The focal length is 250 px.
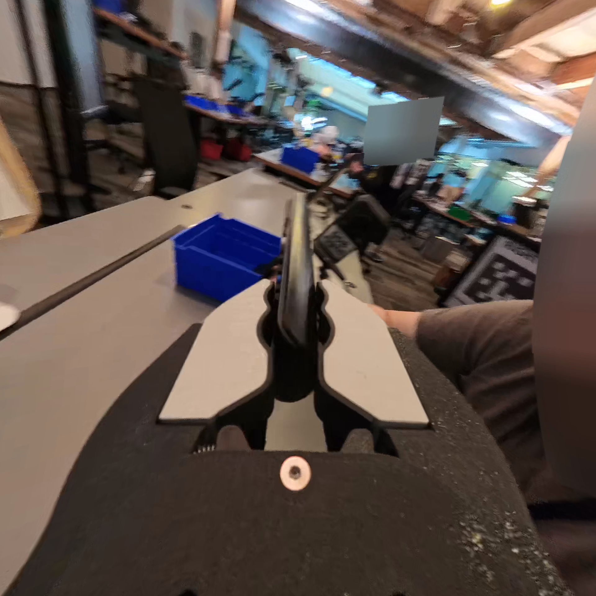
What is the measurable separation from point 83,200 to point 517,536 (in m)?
1.21

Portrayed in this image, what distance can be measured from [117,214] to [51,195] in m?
1.72

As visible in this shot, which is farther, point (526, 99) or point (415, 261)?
point (526, 99)

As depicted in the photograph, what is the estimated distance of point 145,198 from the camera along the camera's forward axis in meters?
0.77

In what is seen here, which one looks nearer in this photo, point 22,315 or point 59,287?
point 22,315

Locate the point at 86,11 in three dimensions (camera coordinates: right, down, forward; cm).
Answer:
(-57.0, -77.3, 67.5)

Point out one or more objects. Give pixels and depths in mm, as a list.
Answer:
- black remote (295, 283): 118 mm
- grey counter (97, 322): 380 mm
- blue bin (222, 261): 451 mm

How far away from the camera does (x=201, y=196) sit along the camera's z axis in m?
1.04

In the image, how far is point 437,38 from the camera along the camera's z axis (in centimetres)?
435.0

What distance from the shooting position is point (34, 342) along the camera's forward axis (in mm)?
325

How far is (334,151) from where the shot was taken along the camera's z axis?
385.9 centimetres

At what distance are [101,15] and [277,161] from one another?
1.34 meters

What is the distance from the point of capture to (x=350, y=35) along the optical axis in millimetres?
4651

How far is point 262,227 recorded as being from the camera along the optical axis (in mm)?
988

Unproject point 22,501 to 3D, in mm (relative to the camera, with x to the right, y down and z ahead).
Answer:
(-242, 179, 220)

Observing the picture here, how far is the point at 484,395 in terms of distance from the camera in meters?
0.36

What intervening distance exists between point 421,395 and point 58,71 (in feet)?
8.99

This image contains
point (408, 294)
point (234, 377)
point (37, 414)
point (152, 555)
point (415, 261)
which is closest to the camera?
point (152, 555)
